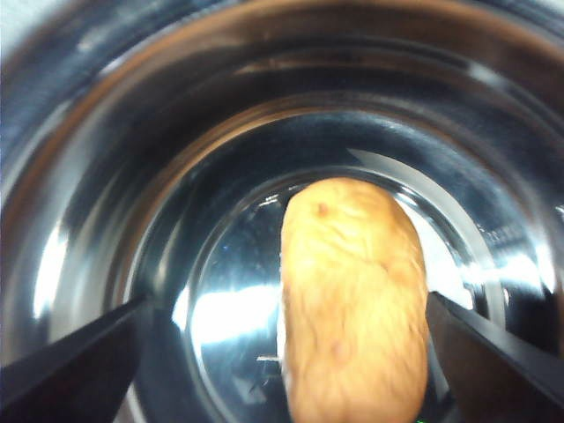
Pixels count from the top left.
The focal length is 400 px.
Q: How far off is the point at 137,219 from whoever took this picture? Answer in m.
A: 0.152 m
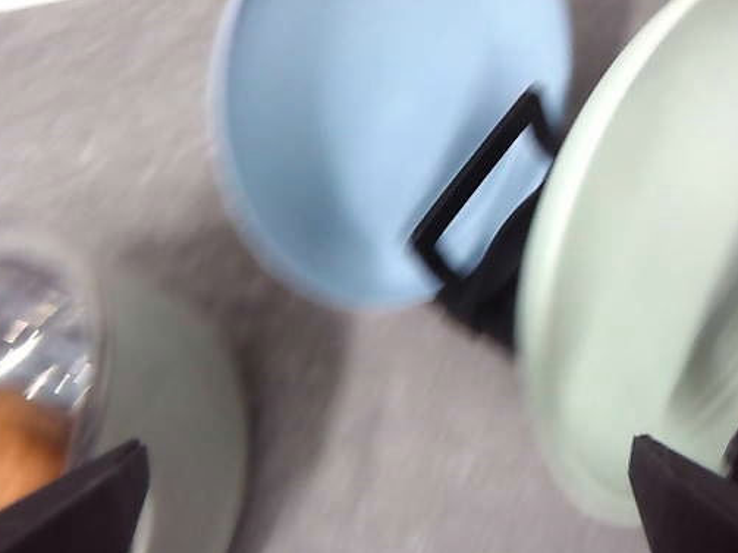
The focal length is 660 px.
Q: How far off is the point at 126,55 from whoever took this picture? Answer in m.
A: 0.624 m
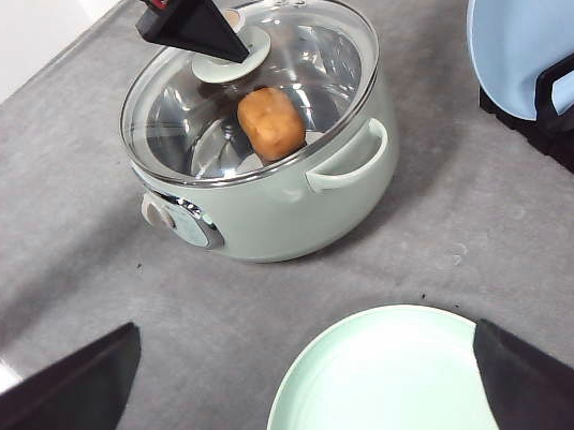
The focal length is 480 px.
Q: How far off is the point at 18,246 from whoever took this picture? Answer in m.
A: 0.602 m
